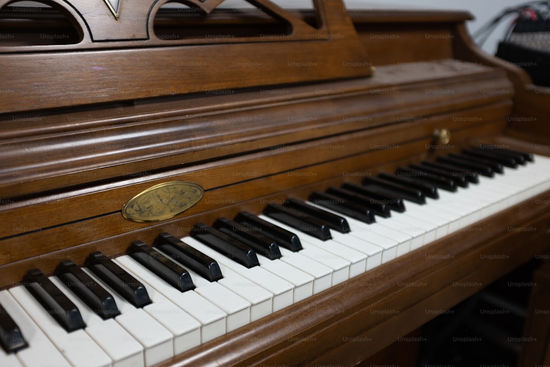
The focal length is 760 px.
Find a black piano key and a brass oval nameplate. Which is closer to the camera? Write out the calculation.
Black piano key: pixel (378, 195), depth ≈ 90.3 cm
Brass oval nameplate: pixel (162, 201), depth ≈ 76.1 cm
Comparison: 76.1 < 90.3
Closer to the camera: brass oval nameplate
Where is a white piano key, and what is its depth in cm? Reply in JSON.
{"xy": [244, 290], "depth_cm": 69.6}
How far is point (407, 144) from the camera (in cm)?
102.3
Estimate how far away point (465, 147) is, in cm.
113.5
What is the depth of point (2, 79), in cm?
70.2
